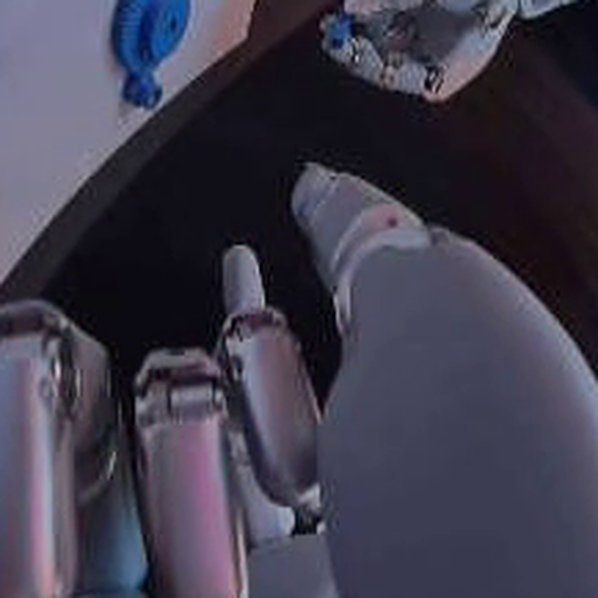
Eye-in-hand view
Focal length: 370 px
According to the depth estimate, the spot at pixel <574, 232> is 115.8 cm from the camera.
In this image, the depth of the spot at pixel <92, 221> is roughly 29.1 cm.
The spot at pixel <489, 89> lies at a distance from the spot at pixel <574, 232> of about 58.6 cm.
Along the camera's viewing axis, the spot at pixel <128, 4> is 17.6 cm out.
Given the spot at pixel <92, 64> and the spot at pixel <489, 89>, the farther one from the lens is the spot at pixel <489, 89>.
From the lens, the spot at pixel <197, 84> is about 33.3 cm away.
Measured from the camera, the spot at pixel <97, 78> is 19.7 cm away.
